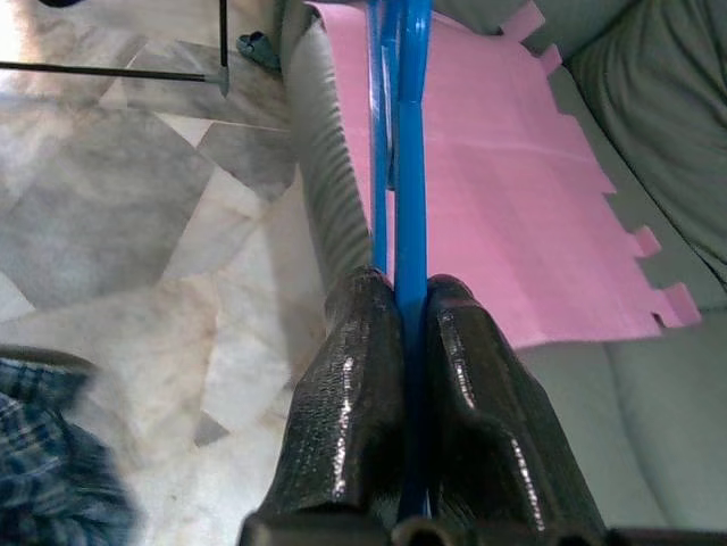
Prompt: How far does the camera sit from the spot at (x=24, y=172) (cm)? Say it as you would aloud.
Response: ninety-one centimetres

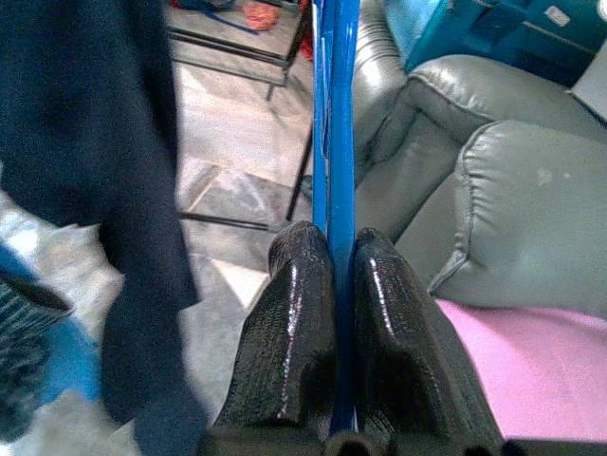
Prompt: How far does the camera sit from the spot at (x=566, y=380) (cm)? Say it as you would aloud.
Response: forty-two centimetres

